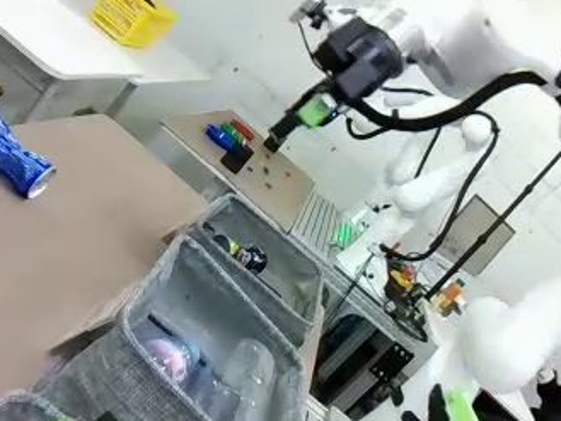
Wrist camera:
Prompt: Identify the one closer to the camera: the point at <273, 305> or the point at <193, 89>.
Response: The point at <273, 305>

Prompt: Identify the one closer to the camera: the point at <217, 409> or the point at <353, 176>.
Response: The point at <217, 409>

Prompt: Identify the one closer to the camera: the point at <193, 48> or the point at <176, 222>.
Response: The point at <176, 222>

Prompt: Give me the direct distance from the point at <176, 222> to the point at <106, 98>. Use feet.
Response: 8.3 feet

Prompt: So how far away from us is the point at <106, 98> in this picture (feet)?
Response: 11.0 feet

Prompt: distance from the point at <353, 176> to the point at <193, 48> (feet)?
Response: 3.6 feet

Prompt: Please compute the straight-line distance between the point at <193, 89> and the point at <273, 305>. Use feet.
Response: 8.5 feet

